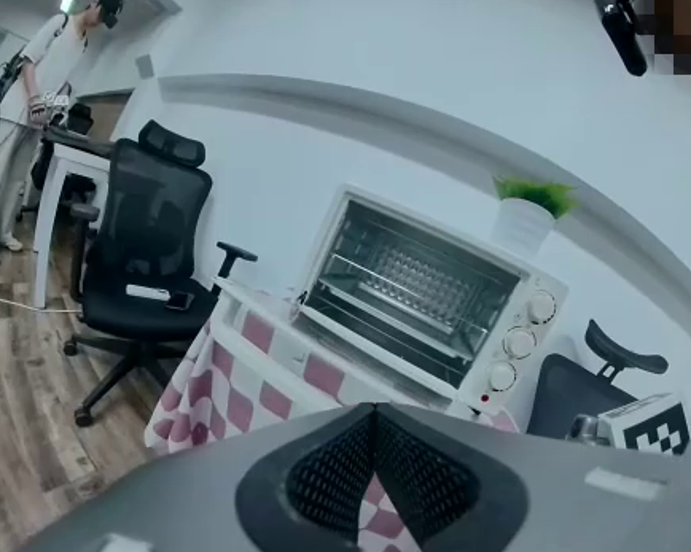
Could you check if the oven located at (425, 293) is closer to the camera than 100 centimeters? Format: JSON Answer: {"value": true}
what's the real distance pixel (298, 291) to the oven located at (425, 293)
[cm] Format: JSON Answer: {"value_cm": 33.1}
farther from camera: pixel (285, 186) than pixel (344, 371)? Format: JSON Answer: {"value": true}
between pixel (403, 183) and pixel (497, 280) which is further from camera
Format: JSON Answer: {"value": "pixel (403, 183)"}
Identify the one closer to the camera: pixel (298, 291) or pixel (327, 124). Format: JSON Answer: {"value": "pixel (298, 291)"}
